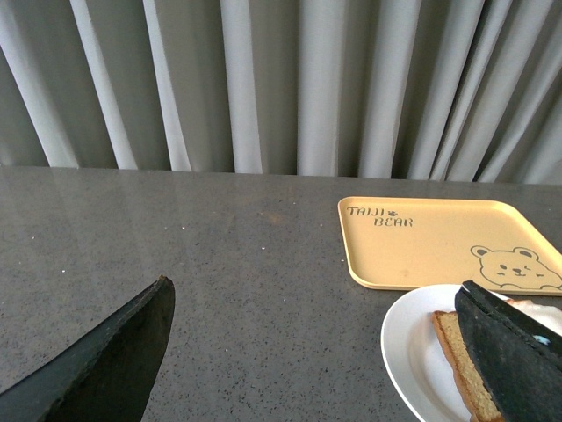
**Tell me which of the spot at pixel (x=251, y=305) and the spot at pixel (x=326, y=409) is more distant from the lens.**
The spot at pixel (x=251, y=305)

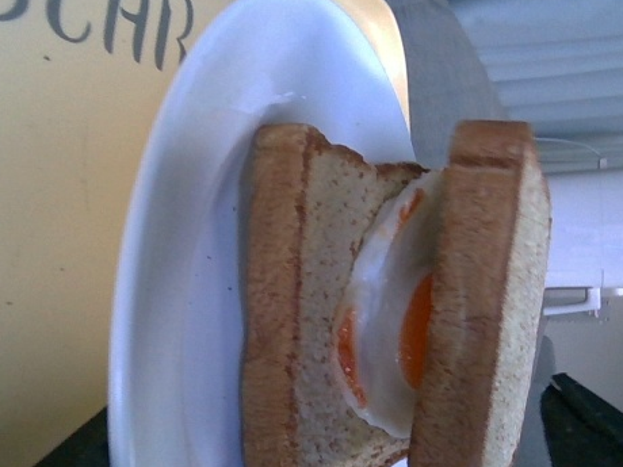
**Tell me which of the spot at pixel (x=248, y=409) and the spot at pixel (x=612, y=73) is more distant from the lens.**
The spot at pixel (x=612, y=73)

